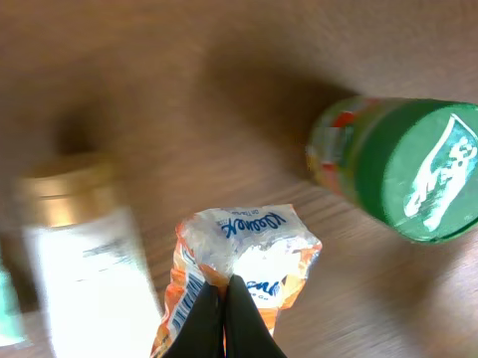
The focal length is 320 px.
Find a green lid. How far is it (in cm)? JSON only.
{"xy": [435, 159], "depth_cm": 14.2}
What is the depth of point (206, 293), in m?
0.080
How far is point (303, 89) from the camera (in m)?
0.210
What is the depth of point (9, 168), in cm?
19.3
